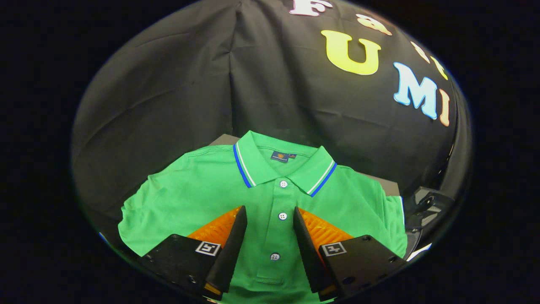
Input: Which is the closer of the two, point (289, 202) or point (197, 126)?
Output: point (289, 202)
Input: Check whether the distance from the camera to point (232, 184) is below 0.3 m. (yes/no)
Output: yes
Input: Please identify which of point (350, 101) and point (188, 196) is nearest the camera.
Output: point (188, 196)
